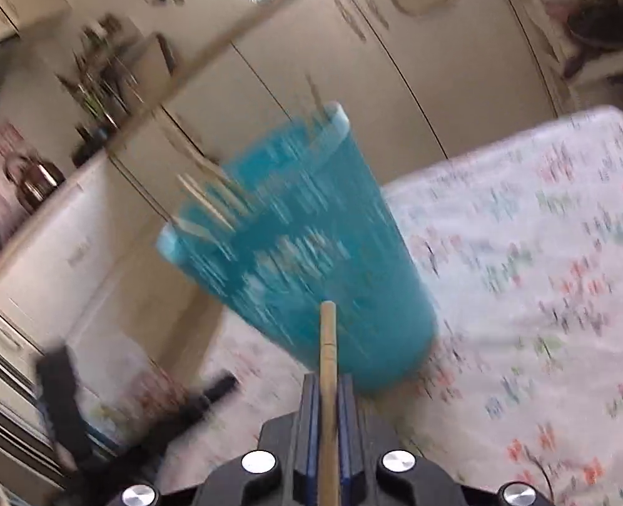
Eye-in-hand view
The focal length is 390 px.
Compare the spot at (77, 191) with the spot at (410, 187): which one is closer to the camera? Tell me briefly. Going with the spot at (410, 187).
From where this photo was taken, how far away is the spot at (55, 280)? Tell me briefly. About 1118 mm.
Give me the range from the camera to the spot at (32, 307). Tell me briefly. 1017 mm or so.
